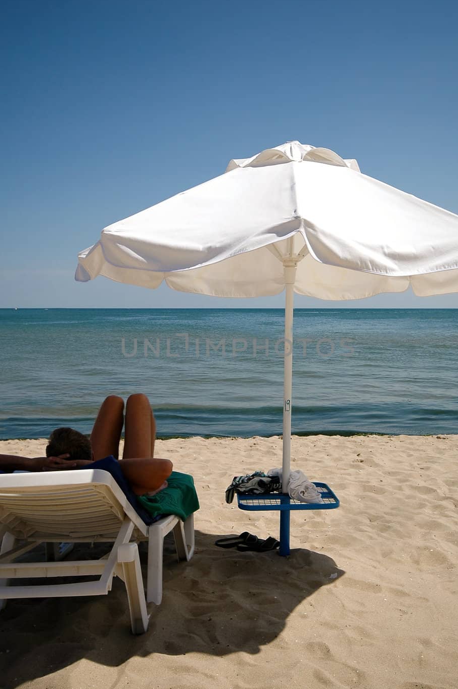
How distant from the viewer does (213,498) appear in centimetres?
460

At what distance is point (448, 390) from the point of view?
12024mm

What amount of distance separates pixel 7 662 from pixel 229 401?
28.4ft

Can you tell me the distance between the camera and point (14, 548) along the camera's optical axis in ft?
9.05

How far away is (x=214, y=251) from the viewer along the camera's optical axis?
7.62ft

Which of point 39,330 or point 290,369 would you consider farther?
point 39,330

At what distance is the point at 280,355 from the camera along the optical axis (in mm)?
21597

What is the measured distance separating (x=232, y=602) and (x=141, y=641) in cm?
57

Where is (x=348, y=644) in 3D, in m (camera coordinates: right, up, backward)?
(0.56, -1.40, -2.43)

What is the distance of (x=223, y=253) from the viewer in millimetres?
2284

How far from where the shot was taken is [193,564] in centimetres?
324

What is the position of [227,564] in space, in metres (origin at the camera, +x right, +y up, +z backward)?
(-0.01, -1.37, -3.26)

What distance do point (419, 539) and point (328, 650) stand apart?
1561 mm

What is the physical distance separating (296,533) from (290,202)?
2.44 metres

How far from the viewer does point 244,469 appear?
552 centimetres

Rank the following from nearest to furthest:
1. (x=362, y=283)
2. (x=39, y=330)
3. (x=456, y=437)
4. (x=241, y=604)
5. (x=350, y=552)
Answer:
1. (x=241, y=604)
2. (x=350, y=552)
3. (x=362, y=283)
4. (x=456, y=437)
5. (x=39, y=330)

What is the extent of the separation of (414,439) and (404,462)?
5.09 ft

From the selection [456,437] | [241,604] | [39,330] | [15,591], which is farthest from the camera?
[39,330]

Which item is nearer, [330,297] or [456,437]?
[330,297]

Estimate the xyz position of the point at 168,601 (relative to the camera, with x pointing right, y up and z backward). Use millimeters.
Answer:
(-320, -1360, -2775)

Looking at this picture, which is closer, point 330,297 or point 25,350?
point 330,297

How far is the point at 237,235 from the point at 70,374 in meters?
13.8

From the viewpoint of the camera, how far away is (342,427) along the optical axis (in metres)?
8.65
